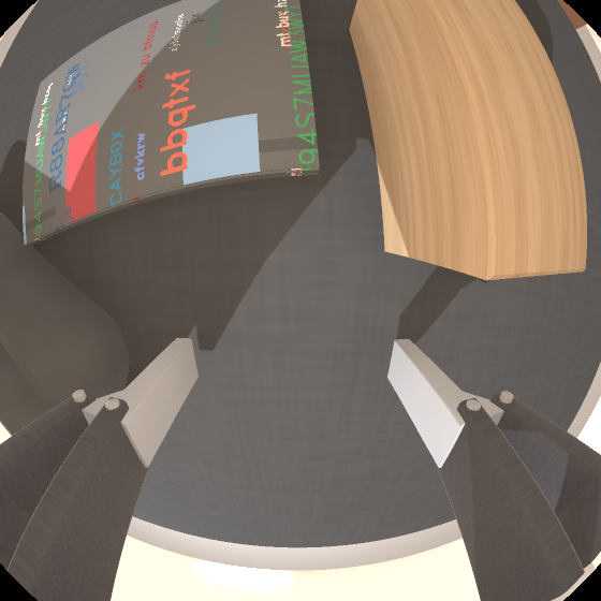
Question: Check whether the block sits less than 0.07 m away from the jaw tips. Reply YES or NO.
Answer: NO.

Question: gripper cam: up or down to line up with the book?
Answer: Up.

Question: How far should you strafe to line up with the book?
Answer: 0.052 m to the left.

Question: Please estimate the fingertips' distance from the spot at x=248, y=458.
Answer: 0.087 m.

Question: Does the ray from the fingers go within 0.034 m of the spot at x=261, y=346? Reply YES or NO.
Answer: YES.

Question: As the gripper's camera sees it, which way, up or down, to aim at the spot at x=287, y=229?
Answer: Up.

